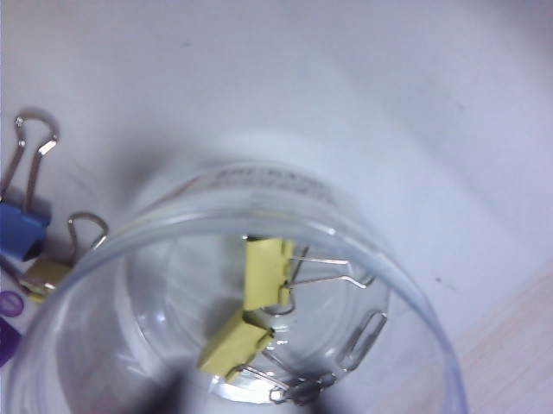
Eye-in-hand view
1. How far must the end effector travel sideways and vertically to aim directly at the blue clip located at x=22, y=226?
About 80 mm left and 9 mm up.
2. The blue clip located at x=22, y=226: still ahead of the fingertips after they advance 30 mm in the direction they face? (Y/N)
Y.
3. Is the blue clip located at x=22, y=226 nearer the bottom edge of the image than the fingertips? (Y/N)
N.
